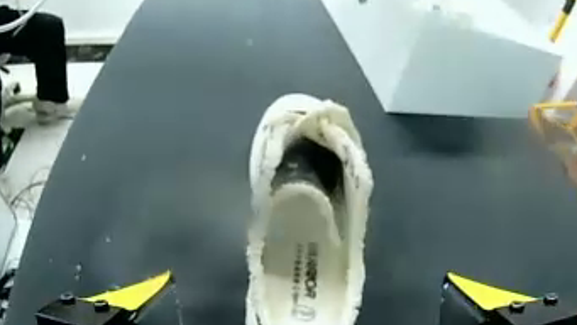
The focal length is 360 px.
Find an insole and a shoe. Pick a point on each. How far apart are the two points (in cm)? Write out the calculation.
Insole: pixel (302, 317), depth ~ 22.5 cm
Shoe: pixel (308, 170), depth ~ 26.1 cm
Offset in the image plane ~ 9.9 cm
Depth offset = 26.1 - 22.5 = 3.6 cm
Total distance = sqrt(offset in the image plane**2 + depth offset**2) = sqrt(9.9**2 + 3.6**2) = 10.5 cm
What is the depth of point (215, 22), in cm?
54.9
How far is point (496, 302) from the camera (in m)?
0.078
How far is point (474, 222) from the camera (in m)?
0.362
